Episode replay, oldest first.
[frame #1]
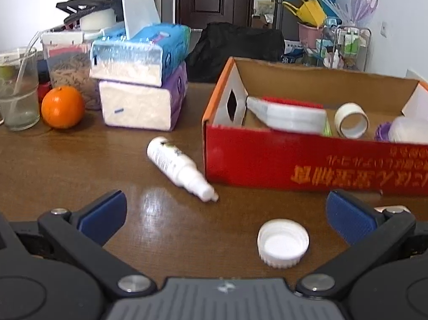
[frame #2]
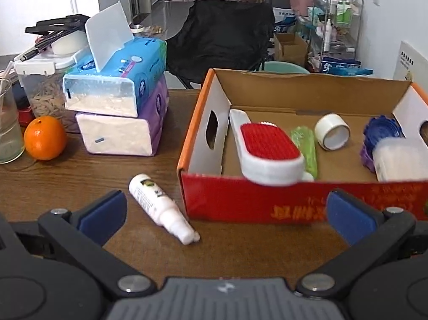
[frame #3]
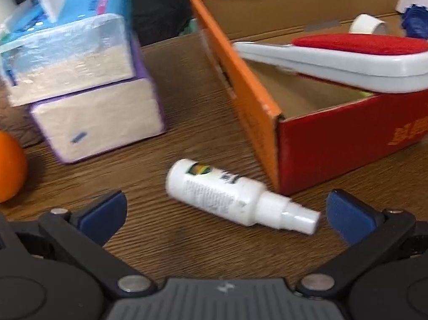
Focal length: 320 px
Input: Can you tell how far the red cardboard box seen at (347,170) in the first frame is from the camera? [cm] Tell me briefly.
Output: Depth: 29.7 cm.
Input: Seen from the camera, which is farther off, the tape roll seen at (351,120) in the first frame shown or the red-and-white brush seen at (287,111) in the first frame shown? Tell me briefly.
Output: Farther: the tape roll
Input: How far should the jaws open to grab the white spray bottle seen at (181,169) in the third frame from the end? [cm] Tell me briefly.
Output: That'd be about 3.0 cm.
